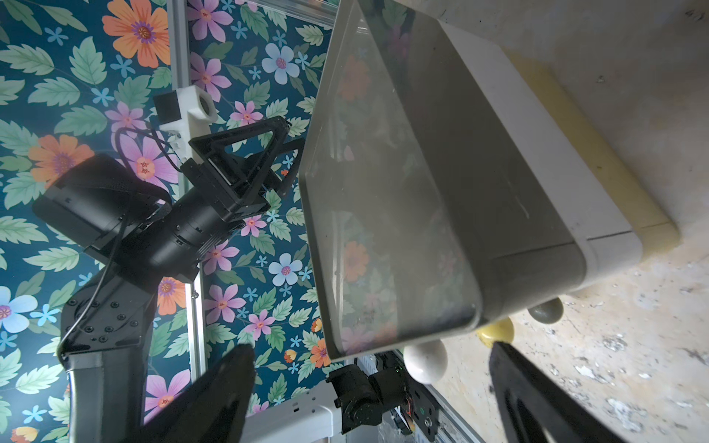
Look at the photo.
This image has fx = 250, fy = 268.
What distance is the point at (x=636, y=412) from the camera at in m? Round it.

0.21

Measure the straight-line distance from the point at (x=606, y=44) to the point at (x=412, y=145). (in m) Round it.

0.24

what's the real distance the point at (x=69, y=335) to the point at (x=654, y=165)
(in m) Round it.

0.49

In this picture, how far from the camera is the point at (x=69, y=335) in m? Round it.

0.21

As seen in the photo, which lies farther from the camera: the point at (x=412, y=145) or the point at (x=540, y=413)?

point at (x=412, y=145)

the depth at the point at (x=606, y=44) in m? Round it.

0.21

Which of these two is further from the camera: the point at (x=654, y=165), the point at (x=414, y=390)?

point at (x=414, y=390)

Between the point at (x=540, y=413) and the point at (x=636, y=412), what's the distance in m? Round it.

0.25

